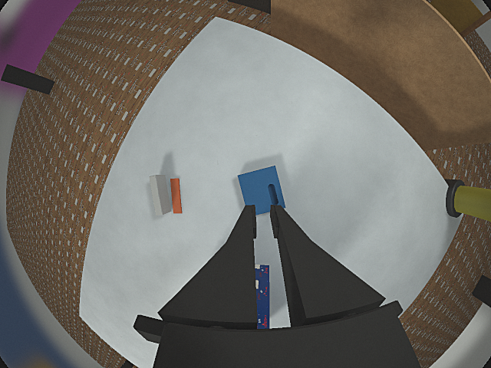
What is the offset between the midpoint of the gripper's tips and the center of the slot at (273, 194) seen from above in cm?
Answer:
Approximately 1.5 cm
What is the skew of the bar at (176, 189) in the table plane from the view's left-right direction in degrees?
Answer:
Approximately 86 deg
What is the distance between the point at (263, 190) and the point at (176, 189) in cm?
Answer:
Approximately 15.0 cm
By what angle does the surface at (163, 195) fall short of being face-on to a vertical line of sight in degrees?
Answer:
Approximately 89 deg
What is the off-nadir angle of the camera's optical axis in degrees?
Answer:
Approximately 7 deg
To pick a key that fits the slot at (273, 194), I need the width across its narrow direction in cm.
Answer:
Approximately 1.0 cm
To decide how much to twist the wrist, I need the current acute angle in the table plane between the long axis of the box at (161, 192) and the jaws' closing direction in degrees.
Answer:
Approximately 80 deg
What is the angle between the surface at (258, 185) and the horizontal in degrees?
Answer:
Approximately 0 deg
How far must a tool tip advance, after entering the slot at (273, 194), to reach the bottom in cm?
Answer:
Approximately 0.9 cm
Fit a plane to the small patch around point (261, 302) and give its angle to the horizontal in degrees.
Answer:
Approximately 90 deg
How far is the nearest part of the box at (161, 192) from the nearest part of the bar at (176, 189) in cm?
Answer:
Approximately 0.5 cm
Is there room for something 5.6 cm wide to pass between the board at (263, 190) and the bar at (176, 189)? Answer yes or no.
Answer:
Yes
